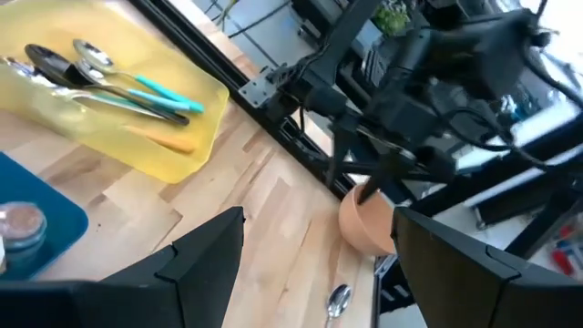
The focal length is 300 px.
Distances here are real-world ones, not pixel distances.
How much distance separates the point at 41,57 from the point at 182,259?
0.41 m

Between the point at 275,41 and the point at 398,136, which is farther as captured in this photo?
the point at 275,41

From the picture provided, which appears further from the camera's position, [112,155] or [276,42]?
[276,42]

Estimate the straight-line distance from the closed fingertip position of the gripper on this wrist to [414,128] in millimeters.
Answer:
234

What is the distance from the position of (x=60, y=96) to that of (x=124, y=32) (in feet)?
0.65

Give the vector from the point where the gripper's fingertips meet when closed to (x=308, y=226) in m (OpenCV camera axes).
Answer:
(0.016, 0.090, 0.429)

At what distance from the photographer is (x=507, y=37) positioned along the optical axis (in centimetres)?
25.5

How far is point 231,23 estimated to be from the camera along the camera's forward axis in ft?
8.68

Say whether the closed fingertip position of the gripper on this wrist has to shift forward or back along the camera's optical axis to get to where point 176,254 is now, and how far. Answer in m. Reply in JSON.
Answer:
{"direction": "back", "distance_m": 0.041}

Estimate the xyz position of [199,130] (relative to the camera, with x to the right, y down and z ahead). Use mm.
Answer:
(-153, -58, 475)

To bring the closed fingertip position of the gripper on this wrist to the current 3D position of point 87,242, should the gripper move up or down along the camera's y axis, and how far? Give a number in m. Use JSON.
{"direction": "down", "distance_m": 0.059}

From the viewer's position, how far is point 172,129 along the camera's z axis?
450 mm

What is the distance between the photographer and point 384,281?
74.2 centimetres

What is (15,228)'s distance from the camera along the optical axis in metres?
0.22

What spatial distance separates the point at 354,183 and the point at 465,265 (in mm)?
641

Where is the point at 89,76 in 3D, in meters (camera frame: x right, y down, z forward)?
(-0.270, -0.120, 0.385)

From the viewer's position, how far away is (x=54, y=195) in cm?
24.5

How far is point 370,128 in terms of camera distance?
1.097ft

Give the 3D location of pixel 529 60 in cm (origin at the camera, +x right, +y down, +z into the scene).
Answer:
(21.7, -9.8, 26.9)

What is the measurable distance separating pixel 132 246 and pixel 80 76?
231 mm

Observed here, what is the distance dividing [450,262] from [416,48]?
301 millimetres

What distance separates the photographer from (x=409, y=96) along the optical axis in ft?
0.99

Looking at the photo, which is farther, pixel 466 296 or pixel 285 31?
pixel 285 31

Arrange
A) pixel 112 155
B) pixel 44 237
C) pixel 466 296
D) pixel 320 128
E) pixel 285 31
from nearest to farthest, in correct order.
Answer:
pixel 466 296 < pixel 44 237 < pixel 112 155 < pixel 320 128 < pixel 285 31

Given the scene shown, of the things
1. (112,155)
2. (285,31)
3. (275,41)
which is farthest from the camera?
(285,31)

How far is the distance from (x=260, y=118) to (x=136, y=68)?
9.28 inches

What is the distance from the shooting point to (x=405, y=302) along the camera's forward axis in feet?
2.45
